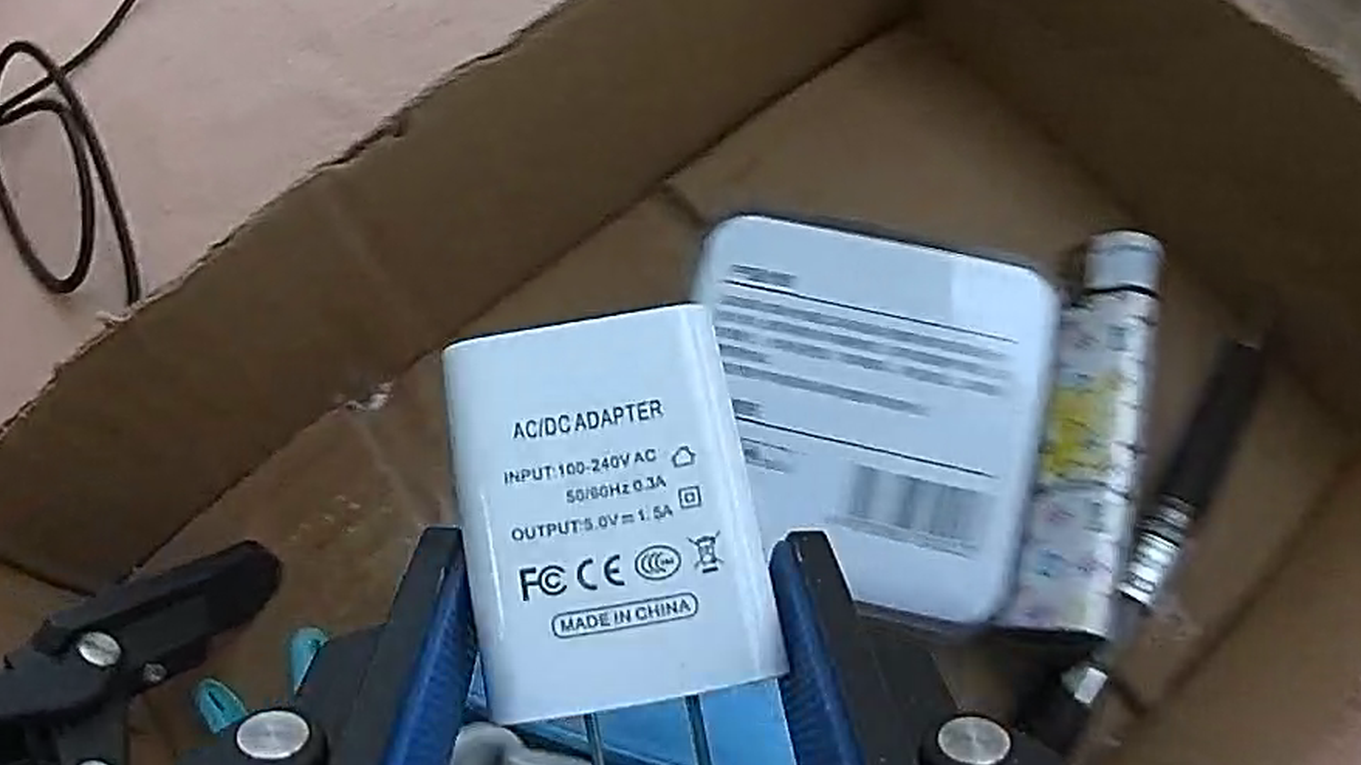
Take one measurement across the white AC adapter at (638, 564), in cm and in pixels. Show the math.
Physical size ~ 3.3 cm
Opposite edges: (470, 591), (766, 545)
Size in the image = sqrt((766 - 470)**2 + (591 - 545)**2) = 300 px
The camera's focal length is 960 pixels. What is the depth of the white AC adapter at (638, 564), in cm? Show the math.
Depth = focal length * physical size / size in the image = 960 * 3.3 / 300 = 10.6 cm
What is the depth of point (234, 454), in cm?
19.0
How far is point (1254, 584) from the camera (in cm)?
15.4
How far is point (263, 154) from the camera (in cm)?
24.7
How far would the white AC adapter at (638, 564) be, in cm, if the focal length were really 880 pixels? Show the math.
Depth = focal length * physical size / size in the image = 880 * 3.3 / 300 = 9.7 cm
